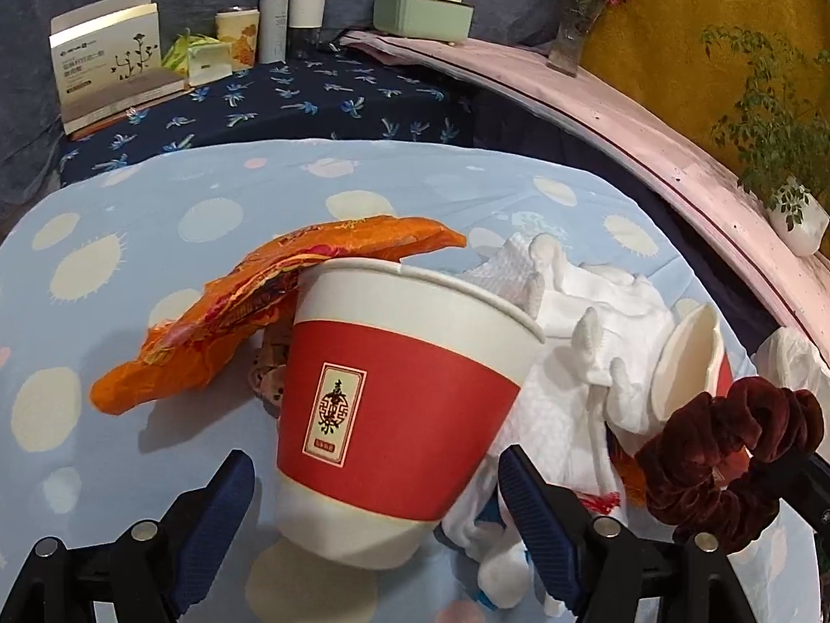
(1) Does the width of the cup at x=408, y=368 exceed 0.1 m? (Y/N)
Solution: N.
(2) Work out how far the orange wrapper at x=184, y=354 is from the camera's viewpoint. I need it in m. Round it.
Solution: 0.12 m.
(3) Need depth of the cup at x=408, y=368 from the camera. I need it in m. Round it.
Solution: 0.10 m.
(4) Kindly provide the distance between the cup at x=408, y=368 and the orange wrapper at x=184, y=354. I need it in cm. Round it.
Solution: 7 cm.
